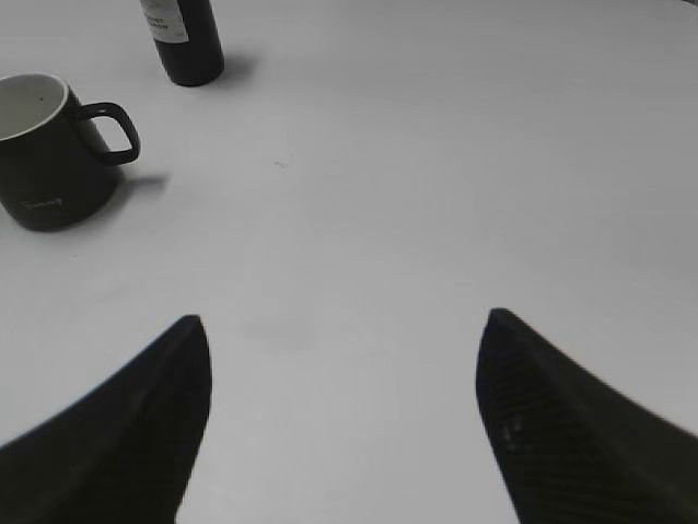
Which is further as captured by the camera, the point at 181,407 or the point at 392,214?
the point at 392,214

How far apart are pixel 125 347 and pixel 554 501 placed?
327 millimetres

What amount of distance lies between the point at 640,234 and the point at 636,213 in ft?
0.07

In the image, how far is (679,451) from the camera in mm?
70

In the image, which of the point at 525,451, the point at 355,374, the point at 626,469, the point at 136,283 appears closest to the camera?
the point at 626,469

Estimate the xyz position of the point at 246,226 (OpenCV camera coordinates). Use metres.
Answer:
(-0.079, -0.027, 0.415)

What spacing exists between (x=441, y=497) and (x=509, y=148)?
0.940 feet

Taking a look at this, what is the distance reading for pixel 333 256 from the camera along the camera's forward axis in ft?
1.29

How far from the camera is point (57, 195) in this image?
1.304 feet

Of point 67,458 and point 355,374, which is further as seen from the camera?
point 355,374

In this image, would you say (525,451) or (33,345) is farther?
(33,345)

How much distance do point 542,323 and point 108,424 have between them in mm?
320

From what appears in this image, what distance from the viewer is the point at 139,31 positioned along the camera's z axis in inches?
23.25

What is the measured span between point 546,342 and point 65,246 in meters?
0.40

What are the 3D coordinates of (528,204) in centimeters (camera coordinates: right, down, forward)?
(13.9, -4.5, 41.5)

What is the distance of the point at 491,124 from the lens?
0.47 metres

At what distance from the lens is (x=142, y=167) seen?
1.510 ft

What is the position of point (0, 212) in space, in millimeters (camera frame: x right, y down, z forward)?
(-280, -40, 436)

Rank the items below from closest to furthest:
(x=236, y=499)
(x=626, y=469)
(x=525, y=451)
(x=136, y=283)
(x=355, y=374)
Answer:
(x=626, y=469) < (x=525, y=451) < (x=236, y=499) < (x=355, y=374) < (x=136, y=283)

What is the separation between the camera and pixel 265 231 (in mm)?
412

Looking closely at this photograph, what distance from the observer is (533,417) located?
94 mm

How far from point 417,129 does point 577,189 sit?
0.14 metres

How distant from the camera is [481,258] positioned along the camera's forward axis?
0.39 metres
